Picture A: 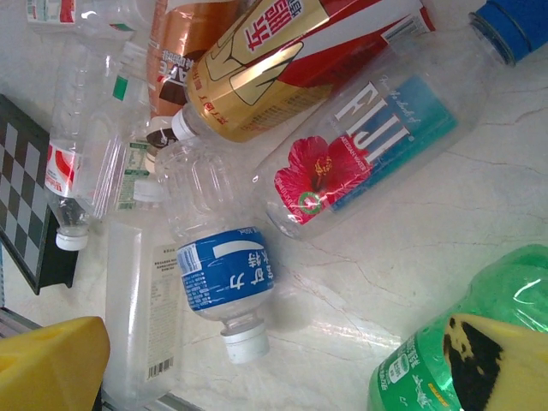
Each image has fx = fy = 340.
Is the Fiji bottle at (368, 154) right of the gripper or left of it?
right
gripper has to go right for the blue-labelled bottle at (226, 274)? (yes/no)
no
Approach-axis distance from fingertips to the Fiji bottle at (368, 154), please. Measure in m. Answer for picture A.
0.089 meters
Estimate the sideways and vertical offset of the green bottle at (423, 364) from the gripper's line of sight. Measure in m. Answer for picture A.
right: 0.068 meters and down: 0.059 meters
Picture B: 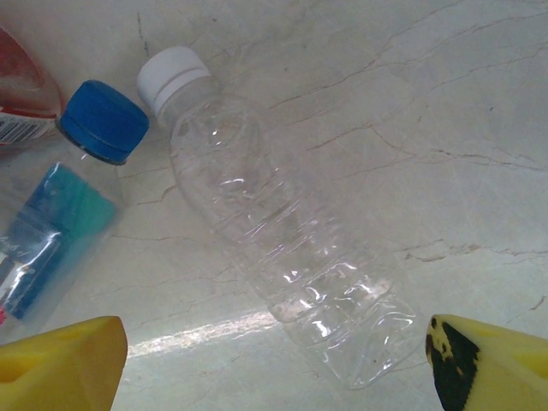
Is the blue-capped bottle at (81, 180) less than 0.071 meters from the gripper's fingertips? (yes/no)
no
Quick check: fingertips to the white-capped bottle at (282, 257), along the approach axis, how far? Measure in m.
0.081 meters
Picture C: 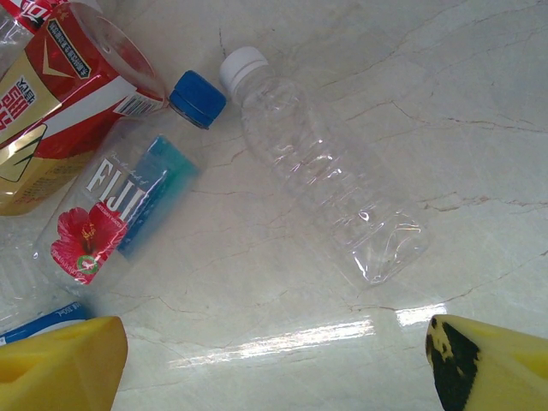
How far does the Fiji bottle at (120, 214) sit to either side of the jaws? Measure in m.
left: 0.090 meters
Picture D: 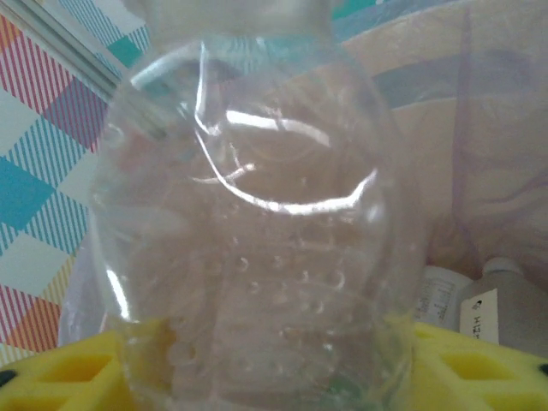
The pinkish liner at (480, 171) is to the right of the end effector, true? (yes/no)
yes
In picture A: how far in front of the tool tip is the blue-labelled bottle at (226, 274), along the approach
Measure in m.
0.109 meters
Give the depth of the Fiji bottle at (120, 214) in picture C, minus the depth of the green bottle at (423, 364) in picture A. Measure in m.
0.046 meters
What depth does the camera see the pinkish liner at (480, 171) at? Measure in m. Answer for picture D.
0.217 meters
